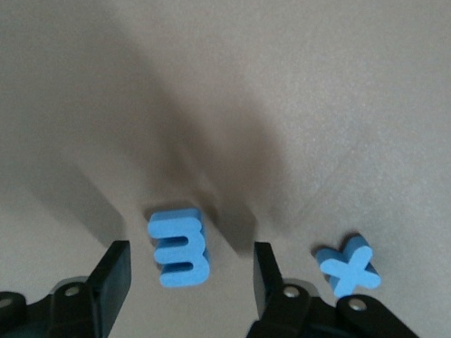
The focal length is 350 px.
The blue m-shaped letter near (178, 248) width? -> 23 millimeters
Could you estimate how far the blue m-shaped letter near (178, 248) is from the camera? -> Somewhere near 157 millimeters.
